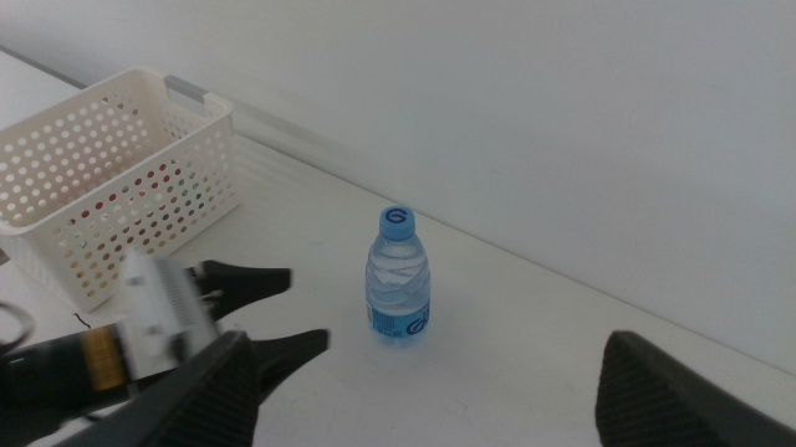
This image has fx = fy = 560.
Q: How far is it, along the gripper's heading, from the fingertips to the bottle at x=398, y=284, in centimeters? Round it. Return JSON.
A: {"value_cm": 36}
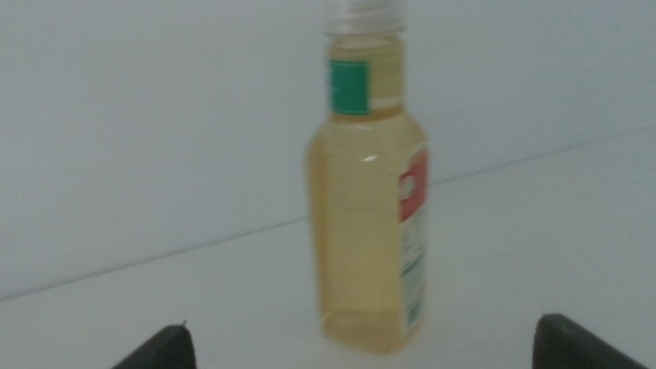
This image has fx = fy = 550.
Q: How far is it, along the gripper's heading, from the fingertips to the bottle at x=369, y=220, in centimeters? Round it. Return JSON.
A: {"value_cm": 17}
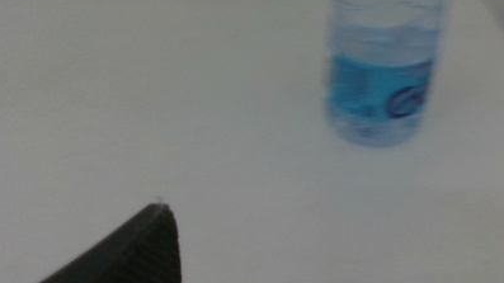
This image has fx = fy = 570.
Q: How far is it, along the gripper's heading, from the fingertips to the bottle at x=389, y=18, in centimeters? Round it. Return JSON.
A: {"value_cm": 20}
